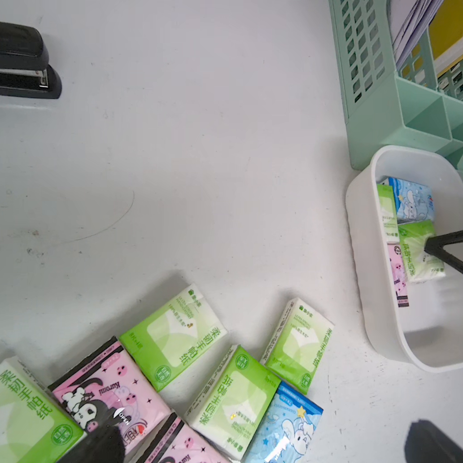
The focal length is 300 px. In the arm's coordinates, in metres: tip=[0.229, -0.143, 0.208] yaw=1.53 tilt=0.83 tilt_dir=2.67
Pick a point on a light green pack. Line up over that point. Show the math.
Light green pack: pixel (180, 331)
Where the gripper would land: (174, 382)
Offset right in the image ≈ -0.002 m
Offset up in the image ≈ 0.040 m
Image right, in the arm's axes = (cos(yaw), sin(yaw)) = (cos(1.53), sin(1.53)) = (0.041, 0.999)
Image up, in the arm's axes = (-sin(yaw), cos(yaw)) = (-0.999, 0.041)
Move = offset right × image right + offset up × image up = -0.002 × (0.041, 0.999) + 0.040 × (-0.999, 0.041) = (-0.040, 0.000) m
New position = tip + move = (0.229, -0.143) + (-0.040, 0.000) = (0.189, -0.143) m
Distance to move = √((-0.040)² + 0.000²) = 0.040 m
Lined up before moving (within 0.02 m)? 0.040 ≥ 0.02, so no
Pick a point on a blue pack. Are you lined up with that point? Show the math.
Blue pack: pixel (276, 451)
Where the gripper would land: (174, 382)
Offset right in the image ≈ 0.088 m
Offset up in the image ≈ -0.055 m
Image right, in the arm's axes = (cos(yaw), sin(yaw)) = (cos(1.53), sin(1.53)) = (0.041, 0.999)
Image up, in the arm's axes = (-sin(yaw), cos(yaw)) = (-0.999, 0.041)
Move = offset right × image right + offset up × image up = 0.088 × (0.041, 0.999) + (-0.055) × (-0.999, 0.041) = (0.059, 0.086) m
New position = tip + move = (0.229, -0.143) + (0.059, 0.086) = (0.288, -0.057) m
Distance to move = √(0.059² + 0.086²) = 0.104 m
Lined up (within 0.02 m)? 0.104 ≥ 0.02, so no
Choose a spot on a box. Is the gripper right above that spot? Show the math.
Box: pixel (225, 412)
Where the gripper would land: (174, 382)
Offset right in the image ≈ 0.040 m
Offset up in the image ≈ -0.022 m
Image right, in the arm's axes = (cos(yaw), sin(yaw)) = (cos(1.53), sin(1.53)) = (0.041, 0.999)
Image up, in the arm's axes = (-sin(yaw), cos(yaw)) = (-0.999, 0.041)
Move = offset right × image right + offset up × image up = 0.040 × (0.041, 0.999) + (-0.022) × (-0.999, 0.041) = (0.024, 0.039) m
New position = tip + move = (0.229, -0.143) + (0.024, 0.039) = (0.253, -0.104) m
Distance to move = √(0.024² + 0.039²) = 0.046 m
Lined up (within 0.02 m)? 0.046 ≥ 0.02, so no
